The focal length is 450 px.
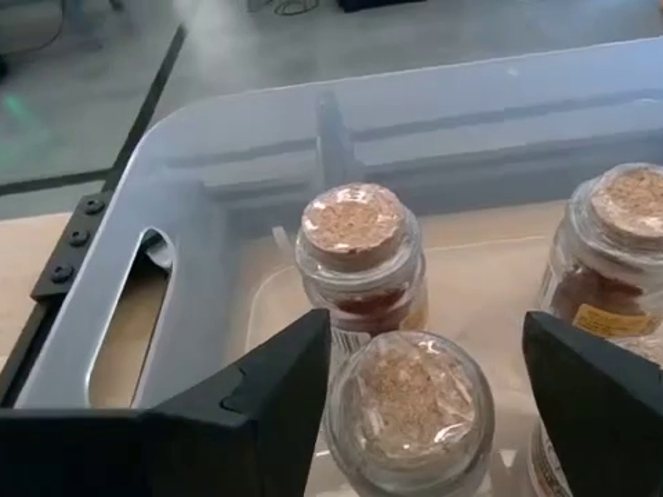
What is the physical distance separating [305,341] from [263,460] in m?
0.025

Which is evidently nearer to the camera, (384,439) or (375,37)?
(384,439)

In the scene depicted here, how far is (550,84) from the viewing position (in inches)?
6.43

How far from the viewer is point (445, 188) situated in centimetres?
20.7

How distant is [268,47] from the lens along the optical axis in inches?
86.88

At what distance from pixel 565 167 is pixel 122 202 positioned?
0.187 metres

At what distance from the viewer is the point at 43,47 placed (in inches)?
106.15

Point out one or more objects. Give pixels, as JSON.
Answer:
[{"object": "clear tub", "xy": [206, 152]}]

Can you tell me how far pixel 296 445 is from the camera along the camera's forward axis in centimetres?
8.0

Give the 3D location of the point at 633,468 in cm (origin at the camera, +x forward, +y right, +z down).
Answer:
(6.2, 4.5, 3.3)

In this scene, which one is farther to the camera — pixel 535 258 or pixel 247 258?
pixel 247 258

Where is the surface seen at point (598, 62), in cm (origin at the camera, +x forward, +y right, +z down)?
(15.6, 9.9, -6.9)

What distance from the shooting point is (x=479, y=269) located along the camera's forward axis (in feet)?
0.619

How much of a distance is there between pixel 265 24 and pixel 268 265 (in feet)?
8.225

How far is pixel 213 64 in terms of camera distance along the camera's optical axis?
219.7 centimetres

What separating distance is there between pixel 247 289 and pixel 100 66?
2651 millimetres

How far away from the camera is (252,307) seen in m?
0.198

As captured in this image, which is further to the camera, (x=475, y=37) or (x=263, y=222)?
(x=475, y=37)
